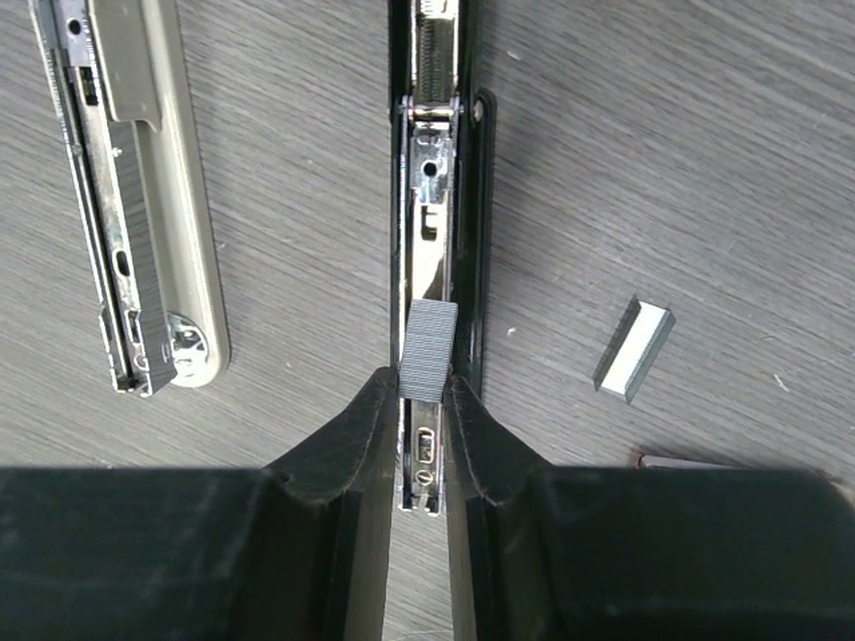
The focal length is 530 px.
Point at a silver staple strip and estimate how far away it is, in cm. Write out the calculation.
Position in the image: (429, 337)
Endpoints: (420, 399), (434, 300)
Size in the image = √((434 − 420)² + (399 − 300)²) = 100 px
True size ≈ 2.6 cm
Depth = focal length × true size ÷ size in the image = 530 × 2.6 ÷ 100 = 13.8 cm
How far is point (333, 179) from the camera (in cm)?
18.1
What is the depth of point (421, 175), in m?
0.131
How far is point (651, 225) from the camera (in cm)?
16.9
